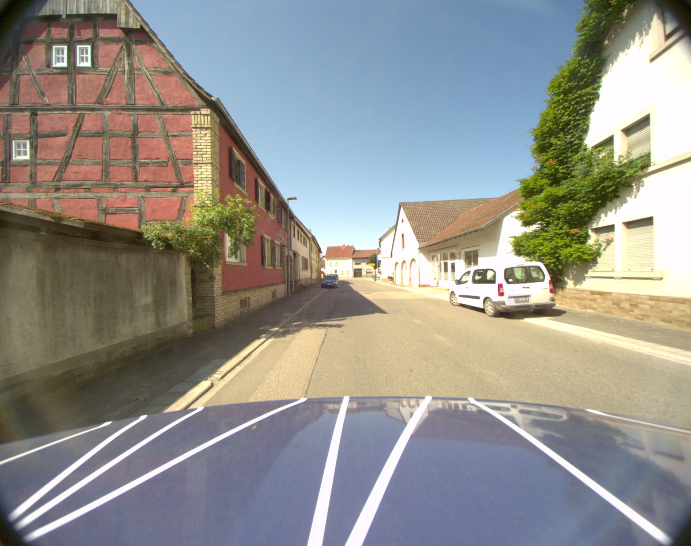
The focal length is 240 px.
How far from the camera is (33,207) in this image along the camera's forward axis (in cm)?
649

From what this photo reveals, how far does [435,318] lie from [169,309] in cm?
771

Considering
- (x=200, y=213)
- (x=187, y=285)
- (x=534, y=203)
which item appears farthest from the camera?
(x=534, y=203)

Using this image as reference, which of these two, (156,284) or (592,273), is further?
(592,273)

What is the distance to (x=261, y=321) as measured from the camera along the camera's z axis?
8.40 meters

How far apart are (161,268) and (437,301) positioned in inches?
487

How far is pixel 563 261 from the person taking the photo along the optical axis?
328 inches

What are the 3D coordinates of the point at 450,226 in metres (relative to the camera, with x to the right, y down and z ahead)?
(9.98, -4.72, 23.42)

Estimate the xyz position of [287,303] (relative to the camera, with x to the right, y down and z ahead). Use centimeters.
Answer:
(-319, 152, 1314)

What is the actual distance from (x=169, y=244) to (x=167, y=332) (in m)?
1.93

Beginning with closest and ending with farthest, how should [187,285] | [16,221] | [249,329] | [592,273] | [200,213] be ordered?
[16,221], [187,285], [200,213], [249,329], [592,273]

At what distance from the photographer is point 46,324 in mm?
3034

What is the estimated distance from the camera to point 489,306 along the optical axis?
7.94m

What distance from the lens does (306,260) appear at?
27060 mm

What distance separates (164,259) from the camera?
16.5 feet

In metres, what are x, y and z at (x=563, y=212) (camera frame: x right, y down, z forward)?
(7.49, -2.20, 8.37)

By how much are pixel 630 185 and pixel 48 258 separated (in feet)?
40.5

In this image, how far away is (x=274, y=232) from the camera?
45.0 feet

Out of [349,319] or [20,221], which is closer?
[20,221]

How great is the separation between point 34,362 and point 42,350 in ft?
0.48

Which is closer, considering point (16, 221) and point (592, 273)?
point (16, 221)

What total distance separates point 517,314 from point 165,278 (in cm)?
934

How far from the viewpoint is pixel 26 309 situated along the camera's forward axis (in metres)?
2.85
